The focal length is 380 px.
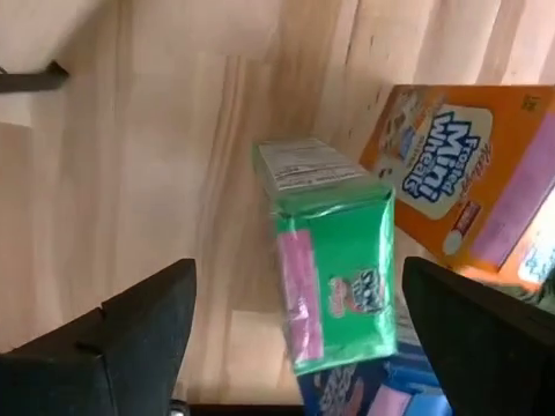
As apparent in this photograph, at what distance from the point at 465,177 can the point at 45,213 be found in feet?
0.762

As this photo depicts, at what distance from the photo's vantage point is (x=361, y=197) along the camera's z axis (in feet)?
0.395

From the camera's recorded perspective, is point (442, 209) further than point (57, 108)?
No

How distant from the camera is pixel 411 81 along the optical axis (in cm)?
24.0

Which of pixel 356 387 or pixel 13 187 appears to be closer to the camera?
pixel 356 387

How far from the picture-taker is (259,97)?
0.227 m

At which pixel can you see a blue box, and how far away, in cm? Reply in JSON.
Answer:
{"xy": [377, 398], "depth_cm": 15.7}

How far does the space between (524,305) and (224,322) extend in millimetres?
225

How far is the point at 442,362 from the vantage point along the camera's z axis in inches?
3.43

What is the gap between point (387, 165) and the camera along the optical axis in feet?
0.699

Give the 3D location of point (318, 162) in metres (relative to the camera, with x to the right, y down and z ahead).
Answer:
(0.018, -0.021, 0.169)

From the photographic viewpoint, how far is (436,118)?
0.184 m

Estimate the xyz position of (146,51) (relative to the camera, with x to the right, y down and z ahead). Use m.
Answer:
(-0.074, -0.088, 0.209)

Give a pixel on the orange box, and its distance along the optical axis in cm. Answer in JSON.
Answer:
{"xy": [503, 173], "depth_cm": 13.9}

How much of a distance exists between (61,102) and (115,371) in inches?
7.78

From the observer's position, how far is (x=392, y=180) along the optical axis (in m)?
0.203

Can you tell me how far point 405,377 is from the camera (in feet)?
0.508

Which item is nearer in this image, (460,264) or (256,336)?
(460,264)

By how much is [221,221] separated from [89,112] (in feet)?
0.335

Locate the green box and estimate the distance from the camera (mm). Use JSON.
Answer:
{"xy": [337, 266], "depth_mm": 124}
